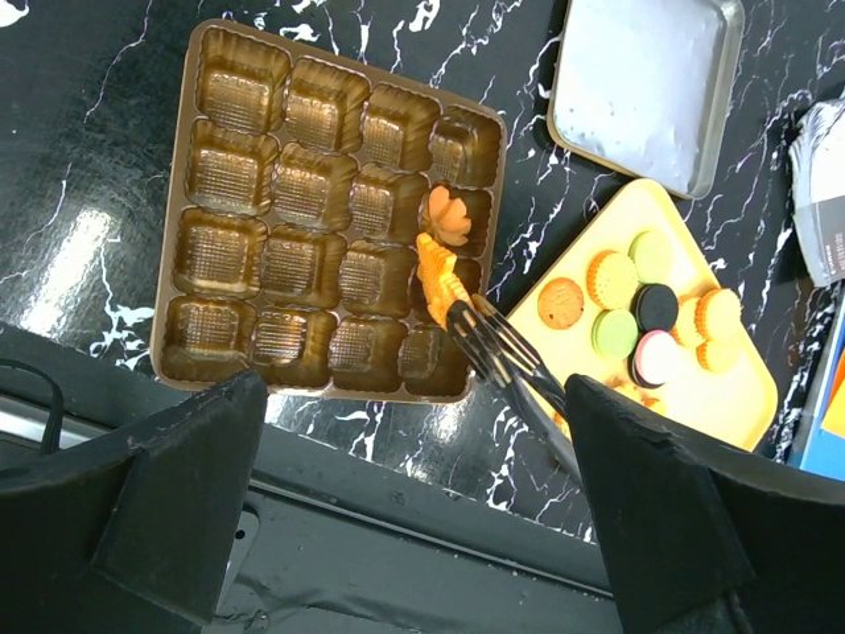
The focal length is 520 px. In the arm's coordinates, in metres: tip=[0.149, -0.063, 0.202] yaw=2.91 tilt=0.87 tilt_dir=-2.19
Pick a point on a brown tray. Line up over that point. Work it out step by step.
Brown tray: pixel (309, 152)
Spot straight below the gripper: (298, 330)
Offset right in the image ≈ 0.006 m
Offset up in the image ≈ 0.106 m
Image right, in the arm's axes = (cos(yaw), sin(yaw)) = (cos(2.91), sin(2.91)) = (-0.973, 0.230)
Image up, in the arm's axes = (-sin(yaw), cos(yaw)) = (-0.230, -0.973)
Move = offset right · image right + offset up · image up = 0.006 · (-0.973, 0.230) + 0.106 · (-0.230, -0.973) = (-0.030, -0.102) m
Goal = tip + move = (0.149, -0.063) + (-0.030, -0.102) = (0.119, -0.165) m
Distance to move = √((-0.030)² + (-0.102)²) = 0.106 m
Lined up to begin with (within 0.02 m)? 0.106 ≥ 0.02, so no
